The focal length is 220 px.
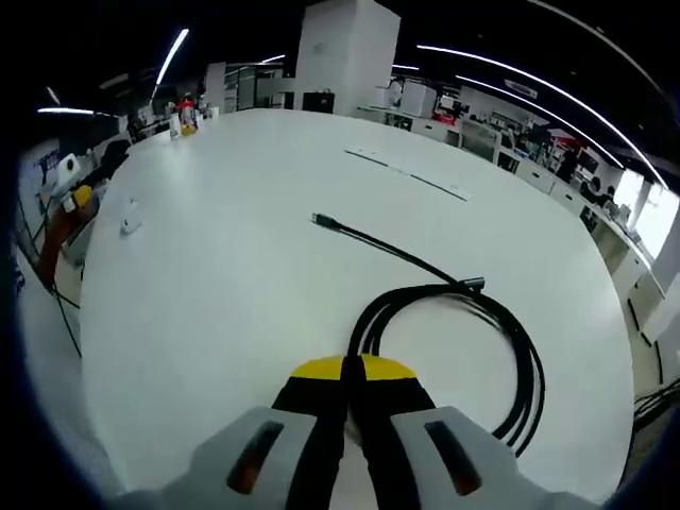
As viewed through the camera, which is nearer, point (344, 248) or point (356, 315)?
point (356, 315)

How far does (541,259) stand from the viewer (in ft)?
0.865

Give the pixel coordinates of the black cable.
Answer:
[468,329]

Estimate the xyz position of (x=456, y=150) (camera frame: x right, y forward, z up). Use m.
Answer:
(0.447, 0.808, 0.468)

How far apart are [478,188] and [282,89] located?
13.502 feet

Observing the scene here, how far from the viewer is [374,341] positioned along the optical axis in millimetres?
148

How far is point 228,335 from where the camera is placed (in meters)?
0.141

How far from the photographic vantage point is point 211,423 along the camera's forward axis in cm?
9.0

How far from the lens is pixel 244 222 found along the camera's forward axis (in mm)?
245

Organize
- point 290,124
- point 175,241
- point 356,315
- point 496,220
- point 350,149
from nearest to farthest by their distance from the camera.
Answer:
point 356,315
point 175,241
point 496,220
point 350,149
point 290,124

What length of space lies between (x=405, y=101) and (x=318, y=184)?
8.223 feet

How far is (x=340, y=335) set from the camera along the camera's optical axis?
15.5 cm

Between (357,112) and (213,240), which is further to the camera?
(357,112)

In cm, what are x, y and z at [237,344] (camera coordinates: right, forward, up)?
(-8.2, 13.7, -6.1)

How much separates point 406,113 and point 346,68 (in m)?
1.043

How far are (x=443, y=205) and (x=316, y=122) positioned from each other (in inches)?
31.61

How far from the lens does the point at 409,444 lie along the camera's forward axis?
4.5 centimetres

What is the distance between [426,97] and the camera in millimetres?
1902
